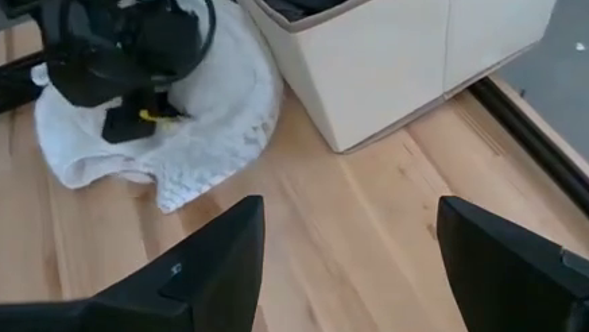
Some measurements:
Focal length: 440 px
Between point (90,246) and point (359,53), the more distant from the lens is point (90,246).
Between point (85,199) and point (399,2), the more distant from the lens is point (85,199).
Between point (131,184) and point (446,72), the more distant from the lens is point (131,184).
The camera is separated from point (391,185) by 46.2 cm.
